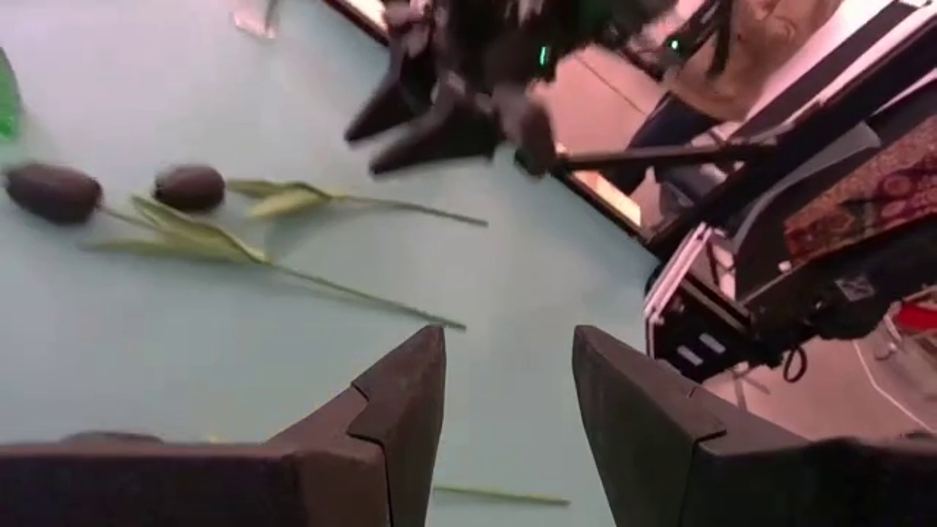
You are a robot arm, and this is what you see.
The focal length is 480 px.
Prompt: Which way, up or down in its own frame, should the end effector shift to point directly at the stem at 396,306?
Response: Go down.

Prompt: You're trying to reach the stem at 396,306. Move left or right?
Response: Should be left.

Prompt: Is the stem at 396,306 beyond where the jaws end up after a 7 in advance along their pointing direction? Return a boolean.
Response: true

